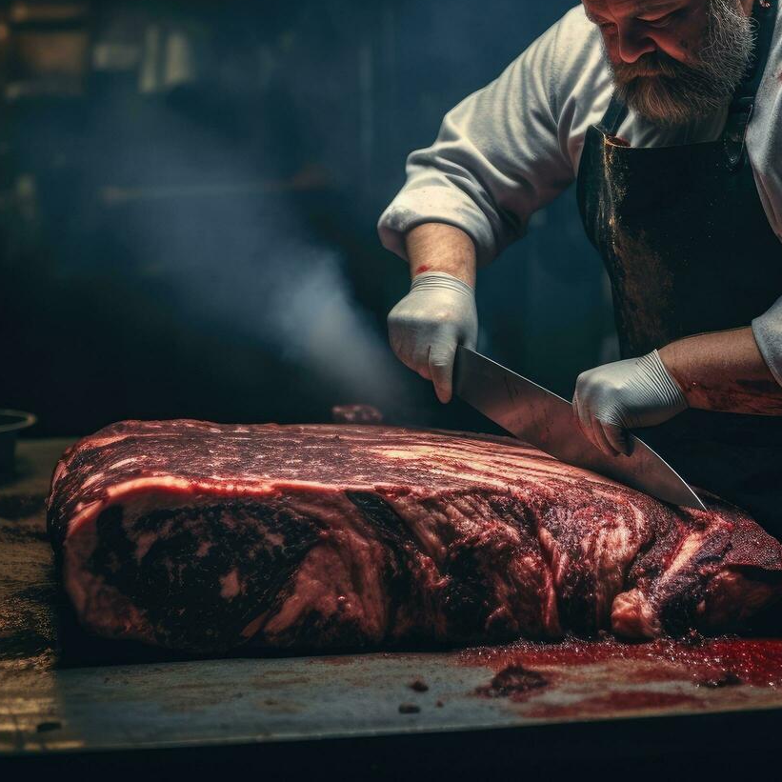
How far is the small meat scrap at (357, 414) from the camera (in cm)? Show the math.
Edges: (331, 413), (382, 414)
True span ≈ 14.2 cm
Apparent span = sqrt((382 - 331)^2 + (414 - 413)^2) = 51 px
Focal length ≈ 1110 px
Depth = focal length * true span / apparent span = 1110 * 14.2 / 51 = 309.1 cm
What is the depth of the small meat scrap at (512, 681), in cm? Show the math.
Edges: (476, 688), (546, 688)
True span ≈ 11.5 cm
Apparent span = 546 - 476 = 70 px
Depth = focal length * true span / apparent span = 1110 * 11.5 / 70 = 182.4 cm
